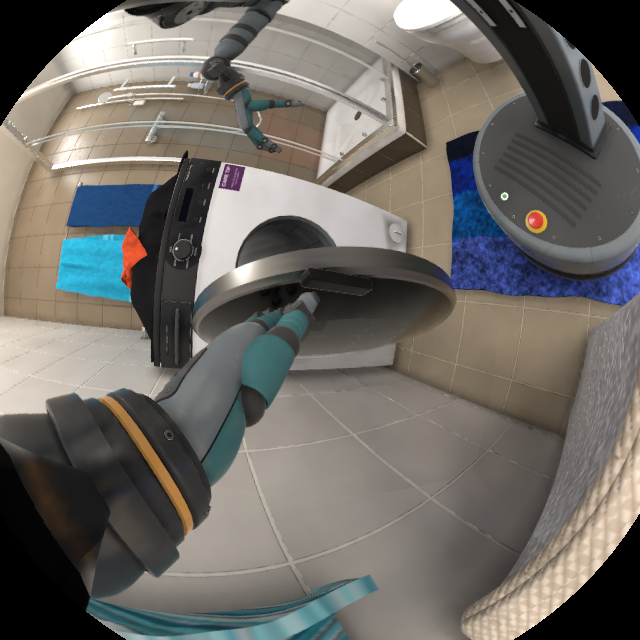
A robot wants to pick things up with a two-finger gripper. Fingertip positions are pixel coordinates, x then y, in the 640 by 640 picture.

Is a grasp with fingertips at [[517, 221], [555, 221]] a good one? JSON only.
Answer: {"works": true}

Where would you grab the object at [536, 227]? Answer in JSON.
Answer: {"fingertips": [[524, 225], [547, 215]]}

